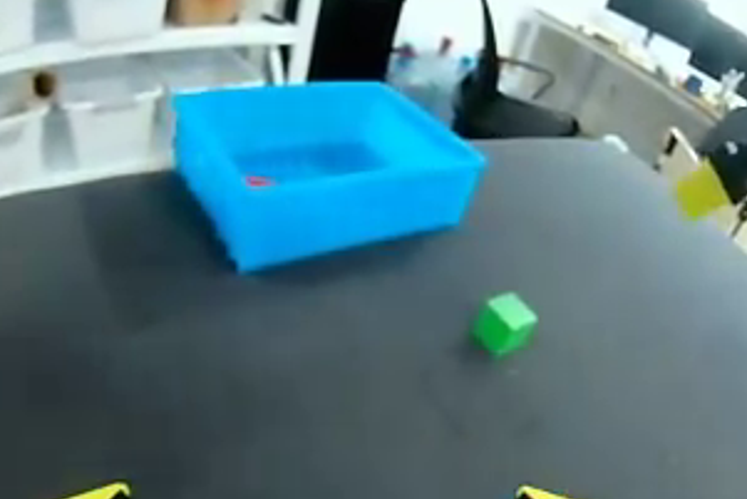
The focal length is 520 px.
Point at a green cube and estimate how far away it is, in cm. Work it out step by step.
Position in the image: (505, 323)
Endpoints: (483, 345), (526, 302)
Size in the image = √((526 - 483)² + (345 - 302)²) = 61 px
True size ≈ 4.4 cm
Distance = focal length · true size / size in the image = 520 · 4.4 / 61 = 37.5 cm
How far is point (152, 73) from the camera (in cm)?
151.0
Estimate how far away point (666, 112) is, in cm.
218.9
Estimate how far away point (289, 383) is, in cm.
31.4
